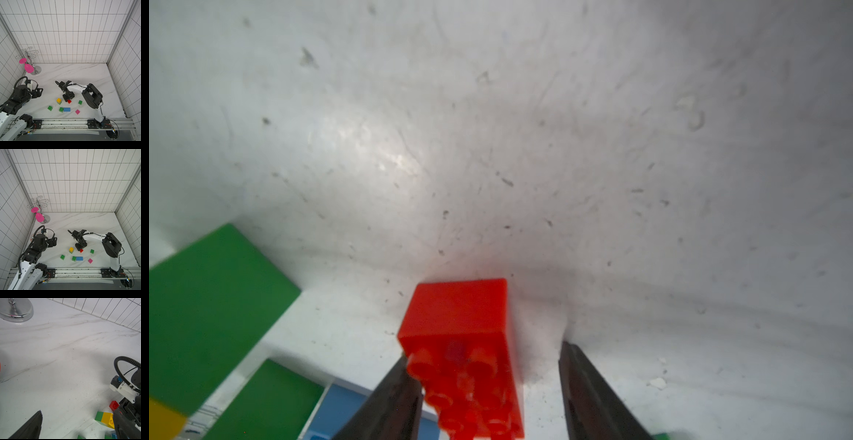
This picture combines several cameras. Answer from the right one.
Work out how far the gripper fingertips are from the red brick seen at x=457, y=342. In m, please. Reply in plain English.
0.034m from the fingertips.
